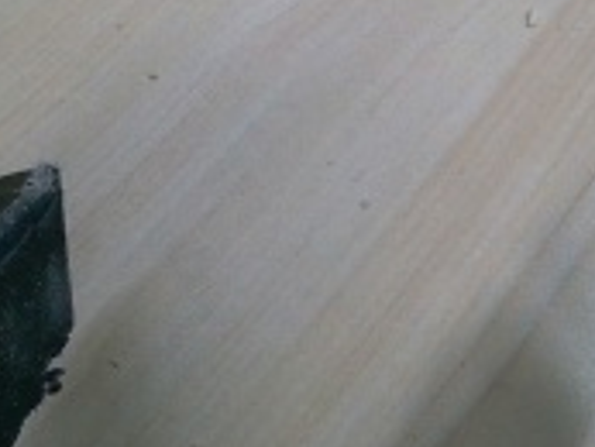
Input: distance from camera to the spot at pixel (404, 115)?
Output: about 0.132 m
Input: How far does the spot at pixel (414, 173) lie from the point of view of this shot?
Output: about 0.128 m
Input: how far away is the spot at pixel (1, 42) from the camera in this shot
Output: about 0.130 m
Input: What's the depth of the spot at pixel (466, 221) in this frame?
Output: about 0.125 m
